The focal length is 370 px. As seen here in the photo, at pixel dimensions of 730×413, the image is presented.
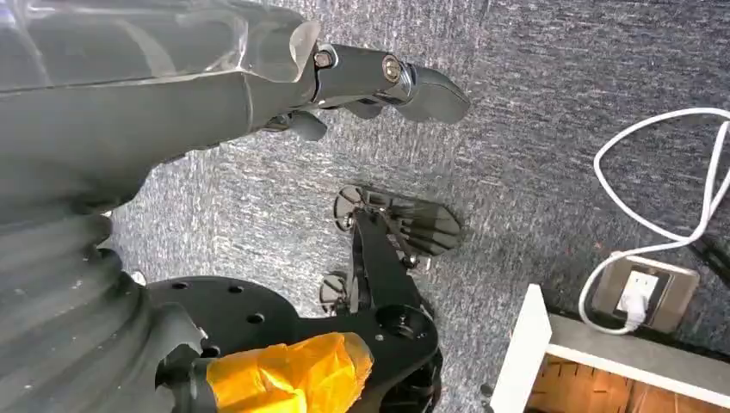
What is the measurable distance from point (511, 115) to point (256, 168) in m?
0.494

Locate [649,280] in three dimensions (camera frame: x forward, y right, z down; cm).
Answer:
(55.0, 42.0, 11.0)

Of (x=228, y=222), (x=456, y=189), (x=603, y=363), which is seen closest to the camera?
(x=603, y=363)

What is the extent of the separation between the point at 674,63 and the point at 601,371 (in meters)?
0.469

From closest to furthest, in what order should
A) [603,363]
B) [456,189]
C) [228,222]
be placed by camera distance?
[603,363] → [456,189] → [228,222]

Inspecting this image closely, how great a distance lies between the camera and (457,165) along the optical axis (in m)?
0.613

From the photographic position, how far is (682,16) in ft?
1.533

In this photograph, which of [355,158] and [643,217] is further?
[355,158]

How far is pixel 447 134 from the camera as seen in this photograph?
606 millimetres

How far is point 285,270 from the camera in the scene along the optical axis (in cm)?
79.9

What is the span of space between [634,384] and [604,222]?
10.33 inches

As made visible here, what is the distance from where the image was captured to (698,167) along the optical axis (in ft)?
1.638

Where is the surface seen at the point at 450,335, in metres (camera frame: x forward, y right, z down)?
(0.699, 0.152, 0.241)

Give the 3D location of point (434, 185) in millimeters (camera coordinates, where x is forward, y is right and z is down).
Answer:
(635, 109, -39)

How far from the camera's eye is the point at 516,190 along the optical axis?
59.0 centimetres

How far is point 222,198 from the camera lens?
807mm

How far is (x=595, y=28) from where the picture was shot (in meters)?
0.502

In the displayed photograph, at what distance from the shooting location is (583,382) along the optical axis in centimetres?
60.0

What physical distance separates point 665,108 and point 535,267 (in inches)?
11.41

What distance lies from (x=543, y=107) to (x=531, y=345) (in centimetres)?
35.8

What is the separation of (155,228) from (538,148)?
0.875m

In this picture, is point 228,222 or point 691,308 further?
point 228,222

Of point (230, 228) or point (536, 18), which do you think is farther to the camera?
point (230, 228)
